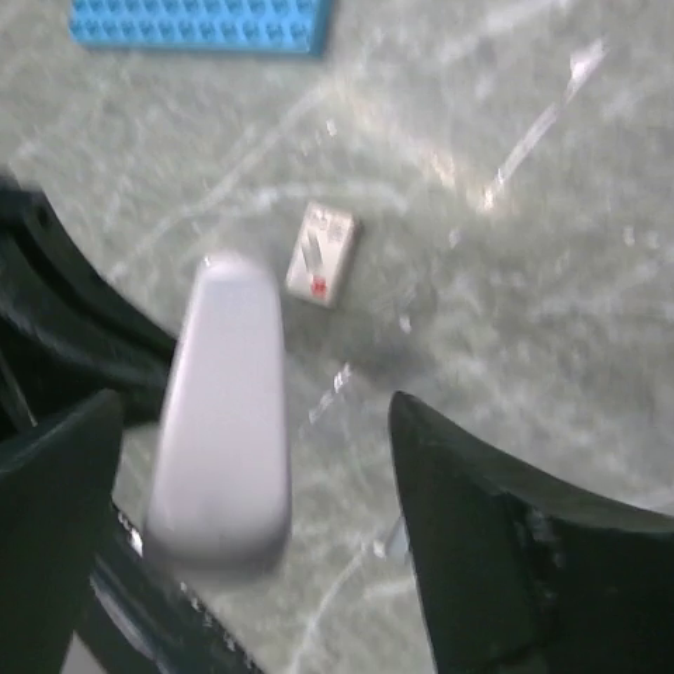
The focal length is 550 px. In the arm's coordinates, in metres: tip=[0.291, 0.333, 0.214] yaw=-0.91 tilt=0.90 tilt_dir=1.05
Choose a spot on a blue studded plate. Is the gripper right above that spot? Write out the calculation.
Blue studded plate: at (268, 27)
Spot straight below the gripper: (254, 402)
Offset right in the image: about -0.083 m, after correcting for the viewing angle (in raw pixels, the point is right of the landing spot)
Offset up in the image: about 0.190 m
Image right, in the arm's axes = (cos(yaw), sin(yaw)) = (cos(-0.91), sin(-0.91)) = (0.614, -0.790)
Image up, in the arm's axes = (-sin(yaw), cos(yaw)) = (0.790, 0.614)
Move = offset right * image right + offset up * image up = -0.083 * (0.614, -0.790) + 0.190 * (0.790, 0.614) = (0.099, 0.182) m
New position = tip + move = (0.291, 0.333) + (0.099, 0.182) = (0.390, 0.515) m
Length of the move = sqrt(0.099^2 + 0.182^2) = 0.207 m
Lined up (within 0.02 m)? 0.207 >= 0.02, so no
